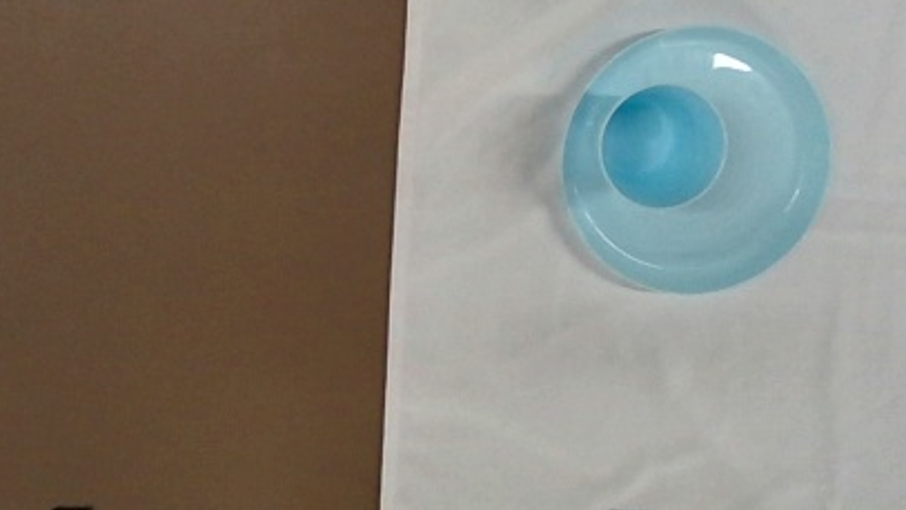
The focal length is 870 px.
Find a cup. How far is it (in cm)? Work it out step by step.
Pixel: (662, 143)
Opposite edges: (609, 173), (718, 118)
Size in the image = sqrt((718 - 609)^2 + (173 - 118)^2) = 122 px
Actual size: about 8.3 cm
Distance from the camera = focal length * actual size / size in the image = 870 * 8.3 / 122 = 59.2 cm
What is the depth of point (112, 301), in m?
0.630
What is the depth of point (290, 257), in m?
0.622
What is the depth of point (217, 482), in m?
0.657
